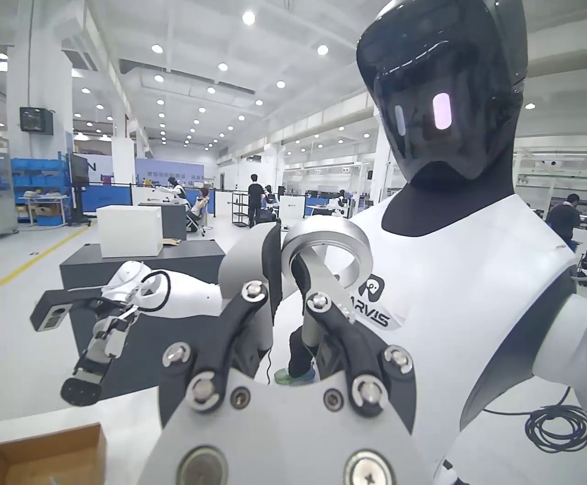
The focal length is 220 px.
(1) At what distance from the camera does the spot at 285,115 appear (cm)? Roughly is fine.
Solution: 730
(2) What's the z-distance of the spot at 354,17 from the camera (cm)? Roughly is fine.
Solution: 379
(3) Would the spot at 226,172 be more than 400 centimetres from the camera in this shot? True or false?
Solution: true
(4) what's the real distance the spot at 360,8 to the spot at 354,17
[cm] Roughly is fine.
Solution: 20
